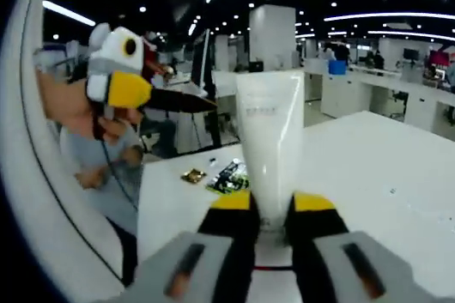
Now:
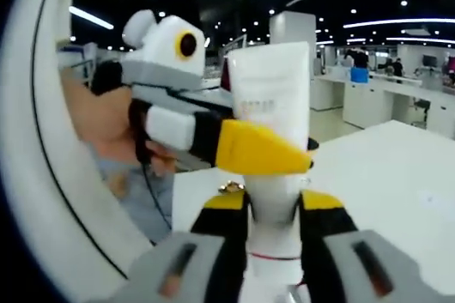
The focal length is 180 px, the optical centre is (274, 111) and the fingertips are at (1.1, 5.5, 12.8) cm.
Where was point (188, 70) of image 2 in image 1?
[131, 64]
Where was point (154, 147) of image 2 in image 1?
[106, 128]
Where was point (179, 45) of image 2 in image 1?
[125, 47]
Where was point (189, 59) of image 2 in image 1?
[131, 57]
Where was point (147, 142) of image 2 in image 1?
[100, 120]
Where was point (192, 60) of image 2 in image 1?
[134, 57]
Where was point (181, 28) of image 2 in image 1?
[126, 35]
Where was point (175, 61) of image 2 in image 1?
[122, 58]
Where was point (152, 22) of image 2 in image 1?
[104, 32]
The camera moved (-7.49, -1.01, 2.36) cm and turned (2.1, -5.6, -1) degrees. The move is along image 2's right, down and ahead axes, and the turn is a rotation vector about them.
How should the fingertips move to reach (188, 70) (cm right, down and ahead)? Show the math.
In image 1: (131, 64)
Lens distortion: too large to triangulate
Estimated depth ≈ 15.5 cm
Right of the camera ≈ -8.2 cm
Down from the camera ≈ -3.9 cm
From the fingertips = (right, down, depth) - fingertips = (-8.2, -3.9, 15.5) - (1.1, 5.5, 12.8) = (-9.3, -9.4, 2.7) cm
Between the fingers? no
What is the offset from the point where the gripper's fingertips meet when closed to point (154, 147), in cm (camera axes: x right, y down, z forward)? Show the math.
In image 1: (106, 128)
Lens distortion: too large to triangulate
Estimated depth ≈ 13.6 cm
Right of the camera ≈ -10.9 cm
Down from the camera ≈ 3.3 cm
From the fingertips = (right, down, depth) - fingertips = (-10.9, 3.3, 13.6) - (1.1, 5.5, 12.8) = (-12.0, -2.2, 0.8) cm
Between the fingers? no
